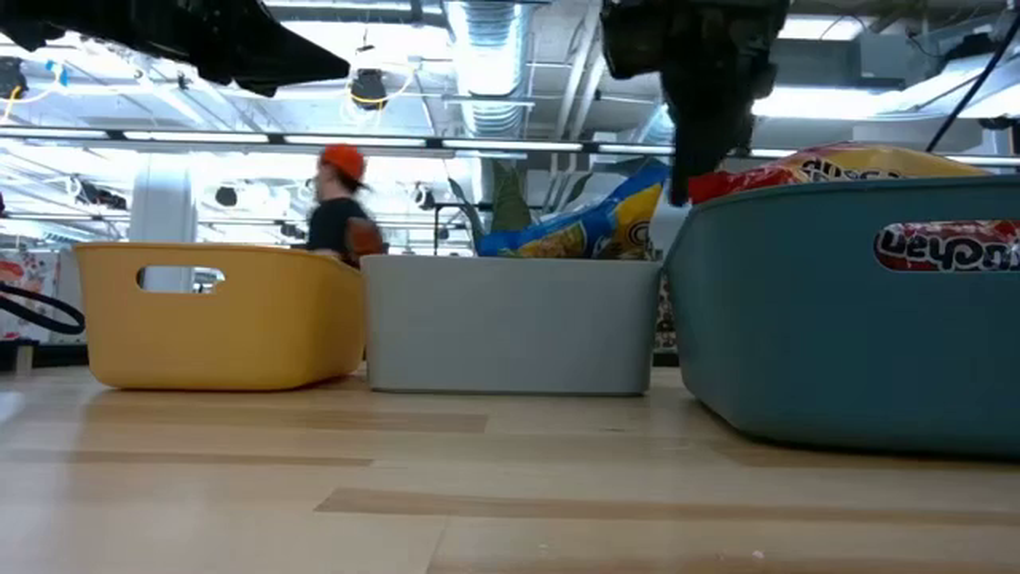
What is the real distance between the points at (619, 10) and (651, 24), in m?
0.025
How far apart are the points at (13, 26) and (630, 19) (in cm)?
39.5
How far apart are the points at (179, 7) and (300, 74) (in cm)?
9.4
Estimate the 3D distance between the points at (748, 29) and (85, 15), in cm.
41.6
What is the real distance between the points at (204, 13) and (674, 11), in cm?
28.0
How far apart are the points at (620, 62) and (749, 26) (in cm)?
8.8
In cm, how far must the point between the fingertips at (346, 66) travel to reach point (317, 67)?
2.1
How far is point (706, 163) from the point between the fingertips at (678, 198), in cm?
2.8
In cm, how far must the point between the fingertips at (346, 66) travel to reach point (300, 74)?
3.4
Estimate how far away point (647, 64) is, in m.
0.372
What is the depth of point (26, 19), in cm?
34.2
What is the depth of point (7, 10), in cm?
32.6
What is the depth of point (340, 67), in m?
0.378
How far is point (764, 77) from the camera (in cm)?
34.1
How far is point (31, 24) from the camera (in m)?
0.347
